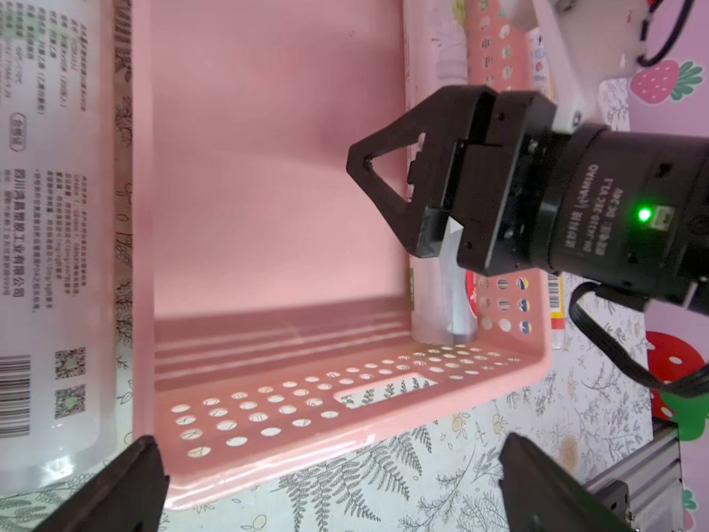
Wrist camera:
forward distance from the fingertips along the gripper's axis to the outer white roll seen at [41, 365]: 3.9 cm
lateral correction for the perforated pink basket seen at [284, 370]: left
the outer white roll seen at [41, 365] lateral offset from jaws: left 11.2 cm
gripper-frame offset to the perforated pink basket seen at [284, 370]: left 3.5 cm, then down 8.4 cm, then forward 10.9 cm
